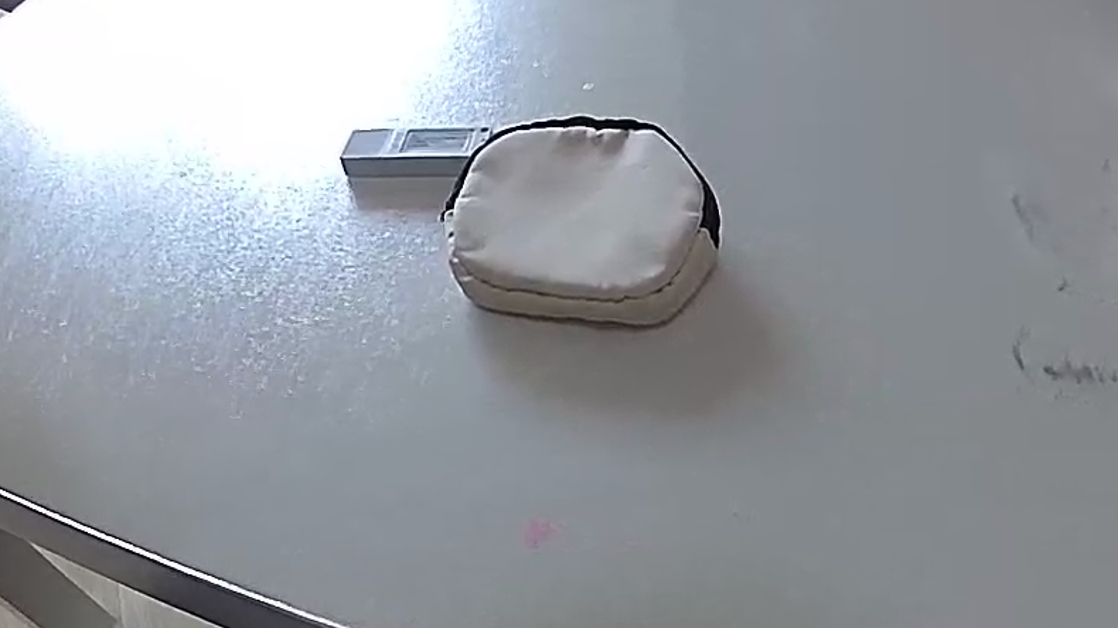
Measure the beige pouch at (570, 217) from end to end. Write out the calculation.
Physical size ≈ 8.6 cm
Endpoints: (448, 206), (717, 232)
Apparent size = sqrt((717 - 448)^2 + (232 - 206)^2) = 270 px
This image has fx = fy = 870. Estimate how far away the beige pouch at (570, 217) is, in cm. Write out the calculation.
Distance = focal length * physical size / apparent size = 870 * 8.6 / 270 = 27.7 cm
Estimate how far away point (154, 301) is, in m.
0.306
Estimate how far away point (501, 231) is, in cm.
26.6
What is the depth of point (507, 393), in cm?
25.3
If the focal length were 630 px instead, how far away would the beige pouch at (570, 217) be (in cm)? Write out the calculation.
Distance = focal length * physical size / apparent size = 630 * 8.6 / 270 = 20.1 cm
